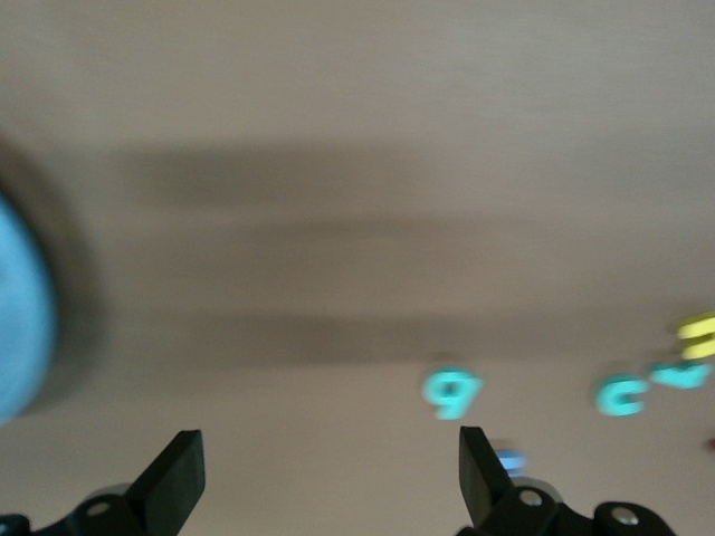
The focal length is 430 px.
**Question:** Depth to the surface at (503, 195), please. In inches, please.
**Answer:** 8.6 in

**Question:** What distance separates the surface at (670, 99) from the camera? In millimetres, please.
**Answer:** 201 mm

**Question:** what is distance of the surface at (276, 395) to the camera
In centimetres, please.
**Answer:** 26.8 cm

